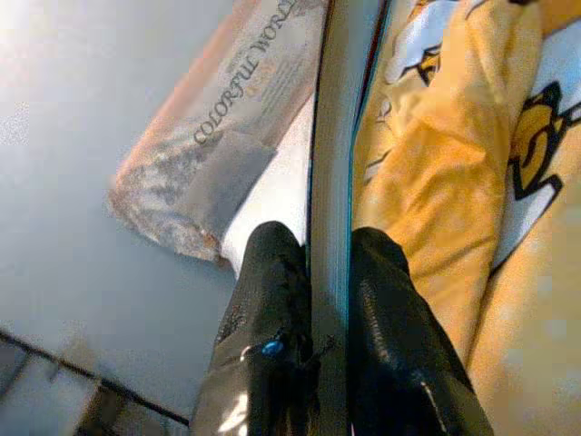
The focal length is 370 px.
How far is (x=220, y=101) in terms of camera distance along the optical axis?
1.204 meters

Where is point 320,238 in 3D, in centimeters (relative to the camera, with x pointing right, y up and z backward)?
(0.6, -0.5, -7.3)

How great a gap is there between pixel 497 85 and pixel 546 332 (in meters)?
0.183

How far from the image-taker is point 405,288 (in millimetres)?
67

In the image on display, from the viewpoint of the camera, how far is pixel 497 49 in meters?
0.281

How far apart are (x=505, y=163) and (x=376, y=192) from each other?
97 millimetres

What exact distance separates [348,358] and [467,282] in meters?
0.195

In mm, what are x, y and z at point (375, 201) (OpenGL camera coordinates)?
(73, 12, -310)

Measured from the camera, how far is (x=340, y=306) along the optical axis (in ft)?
0.229

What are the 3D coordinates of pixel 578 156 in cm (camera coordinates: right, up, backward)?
(17.1, 3.4, -21.7)

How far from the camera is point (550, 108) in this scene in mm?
262

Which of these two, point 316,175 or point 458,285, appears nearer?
point 316,175

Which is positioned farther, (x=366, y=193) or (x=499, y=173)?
(x=366, y=193)

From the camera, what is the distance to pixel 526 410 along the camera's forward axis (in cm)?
16.7

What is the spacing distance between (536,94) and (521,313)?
0.185 meters

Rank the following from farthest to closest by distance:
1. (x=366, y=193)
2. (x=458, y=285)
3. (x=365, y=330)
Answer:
(x=366, y=193)
(x=458, y=285)
(x=365, y=330)

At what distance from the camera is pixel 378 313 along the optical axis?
0.062 metres

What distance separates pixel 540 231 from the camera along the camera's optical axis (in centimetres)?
21.1

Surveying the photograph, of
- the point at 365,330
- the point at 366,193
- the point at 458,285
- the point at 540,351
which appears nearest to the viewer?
the point at 365,330

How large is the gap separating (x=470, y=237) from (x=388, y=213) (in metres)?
0.067

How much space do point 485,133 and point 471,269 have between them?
0.331 feet

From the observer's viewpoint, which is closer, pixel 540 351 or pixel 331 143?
pixel 331 143

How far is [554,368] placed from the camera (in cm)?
16.5
